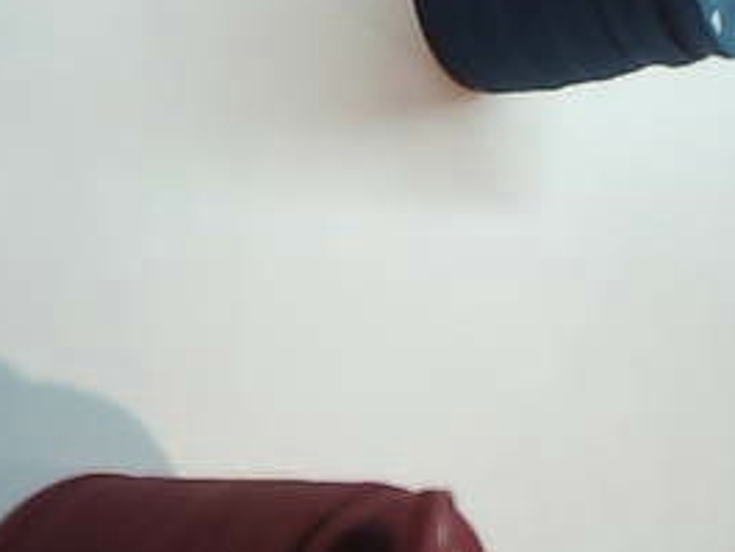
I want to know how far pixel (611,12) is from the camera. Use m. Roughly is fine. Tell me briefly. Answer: Looking through the camera, pixel (611,12) is about 0.20 m away.
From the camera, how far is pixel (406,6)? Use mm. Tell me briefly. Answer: Relative to the camera, pixel (406,6) sits at a depth of 221 mm.
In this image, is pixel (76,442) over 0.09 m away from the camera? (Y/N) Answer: Y
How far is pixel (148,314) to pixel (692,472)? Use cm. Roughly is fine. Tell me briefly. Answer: As the crow flies, pixel (148,314) to pixel (692,472) is 19 cm.
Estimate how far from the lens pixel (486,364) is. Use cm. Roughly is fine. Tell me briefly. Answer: Along the camera's viewing axis, pixel (486,364) is 24 cm out.
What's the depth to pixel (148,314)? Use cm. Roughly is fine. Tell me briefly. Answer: The distance from the camera to pixel (148,314) is 17 cm.
